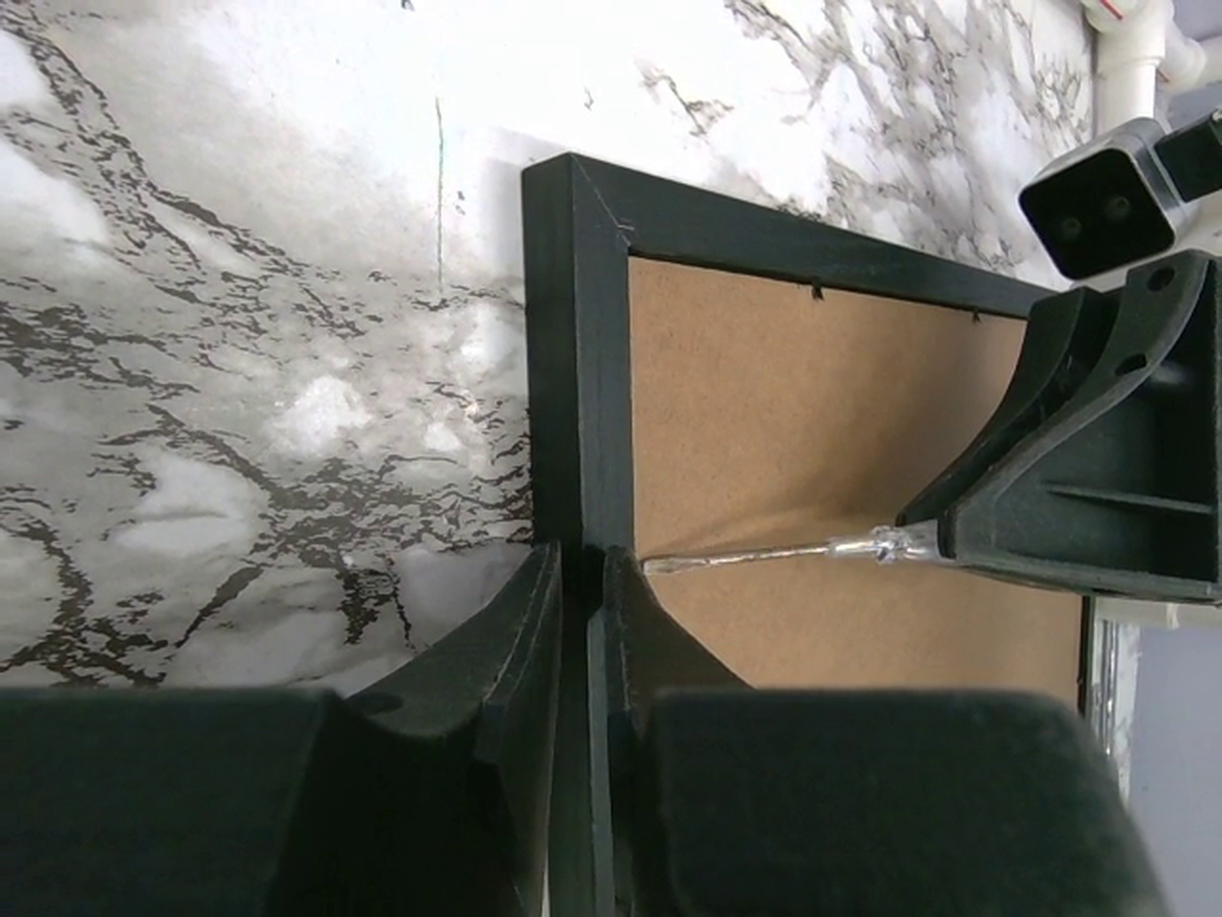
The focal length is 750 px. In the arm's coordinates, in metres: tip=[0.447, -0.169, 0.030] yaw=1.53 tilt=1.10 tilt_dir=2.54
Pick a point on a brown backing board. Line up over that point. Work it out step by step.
Brown backing board: at (795, 415)
Going straight down, the gripper lands at: (583, 562)
Offset right in the picture ≈ 0.082 m
Offset up in the picture ≈ 0.032 m
Picture right, in the arm's axes = (cos(yaw), sin(yaw)) = (cos(1.53), sin(1.53)) = (0.041, 0.999)
Picture up, in the arm's axes = (-sin(yaw), cos(yaw)) = (-0.999, 0.041)
Move = offset right · picture right + offset up · picture up = 0.082 · (0.041, 0.999) + 0.032 · (-0.999, 0.041) = (-0.029, 0.083) m
Target = tip + move = (0.447, -0.169) + (-0.029, 0.083) = (0.418, -0.086) m
Length of the move = √((-0.029)² + 0.083²) = 0.088 m
Already lined up (within 0.02 m)? 0.088 ≥ 0.02, so no
